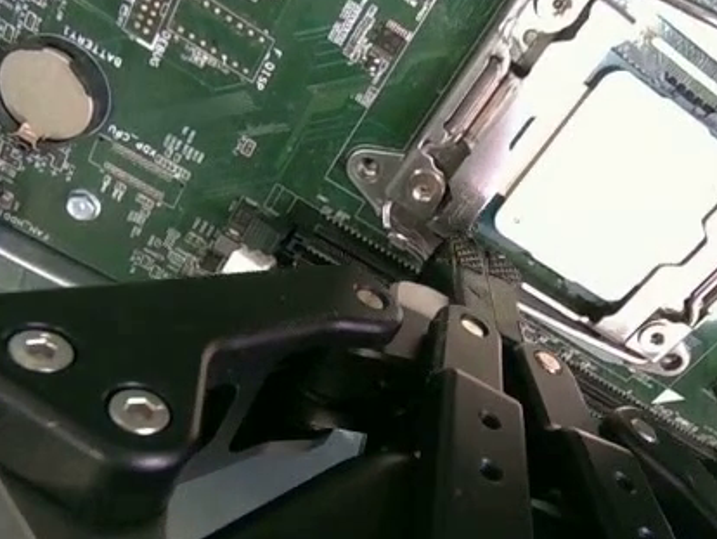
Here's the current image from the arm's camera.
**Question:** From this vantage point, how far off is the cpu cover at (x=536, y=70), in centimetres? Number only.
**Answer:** 14

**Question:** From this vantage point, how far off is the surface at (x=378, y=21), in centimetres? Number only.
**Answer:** 14

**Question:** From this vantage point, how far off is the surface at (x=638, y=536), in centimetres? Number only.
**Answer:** 8

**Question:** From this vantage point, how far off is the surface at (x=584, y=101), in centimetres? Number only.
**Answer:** 14

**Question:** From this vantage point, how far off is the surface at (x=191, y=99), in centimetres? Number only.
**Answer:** 16

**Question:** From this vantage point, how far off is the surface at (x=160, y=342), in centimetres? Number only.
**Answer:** 8

